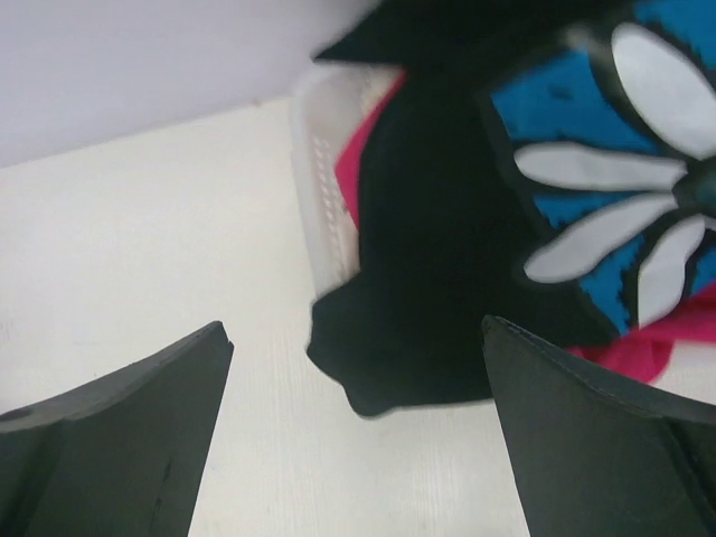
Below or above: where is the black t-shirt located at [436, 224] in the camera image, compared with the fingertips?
In the camera image, the black t-shirt located at [436, 224] is above the fingertips.
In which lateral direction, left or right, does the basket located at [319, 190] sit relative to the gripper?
Left!
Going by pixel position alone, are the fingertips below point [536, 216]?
Yes.
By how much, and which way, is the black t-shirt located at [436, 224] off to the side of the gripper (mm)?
44 mm right, more or less.
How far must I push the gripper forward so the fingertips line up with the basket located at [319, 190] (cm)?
18.6 cm more.
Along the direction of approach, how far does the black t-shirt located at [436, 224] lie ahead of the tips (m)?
Around 0.095 m to go.
